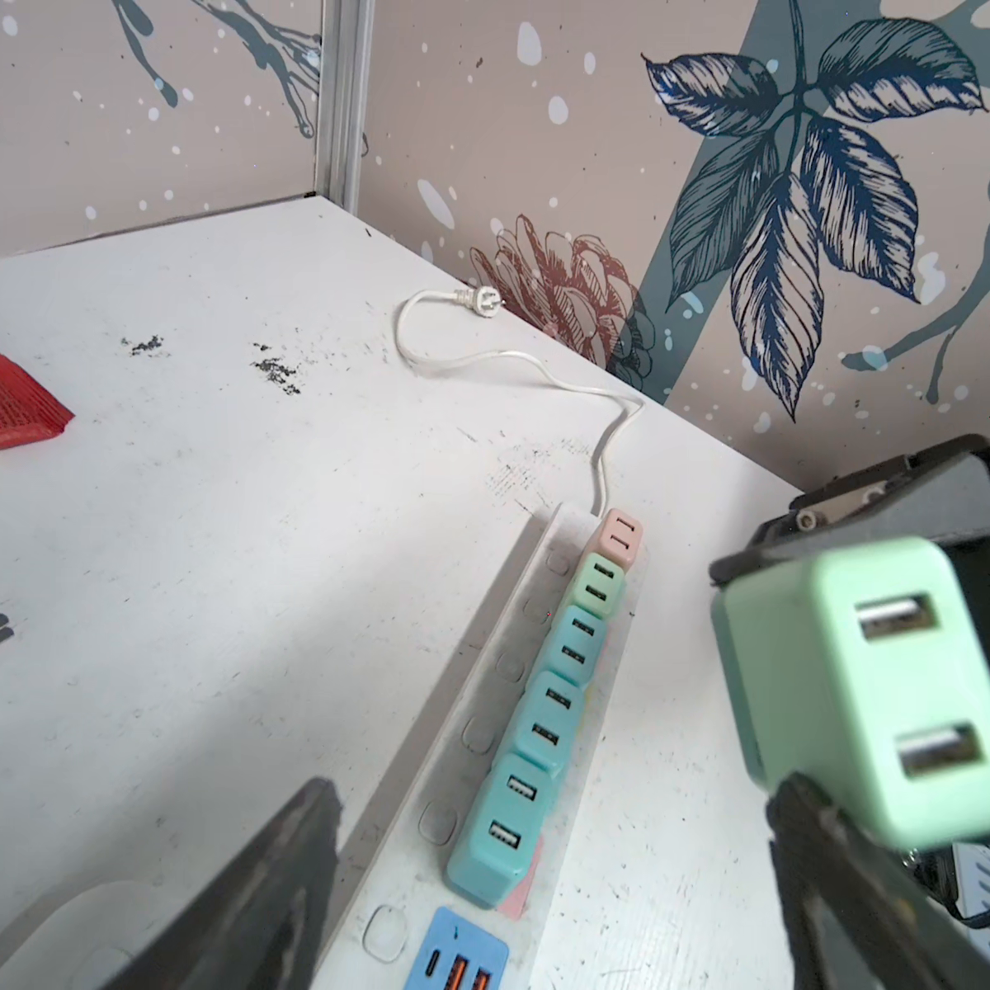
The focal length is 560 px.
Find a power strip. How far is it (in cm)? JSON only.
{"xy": [379, 936], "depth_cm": 21.8}
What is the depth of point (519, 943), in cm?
23.2
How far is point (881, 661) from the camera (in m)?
0.081
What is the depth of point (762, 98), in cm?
50.0
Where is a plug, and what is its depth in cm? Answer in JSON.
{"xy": [571, 651], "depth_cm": 28.6}
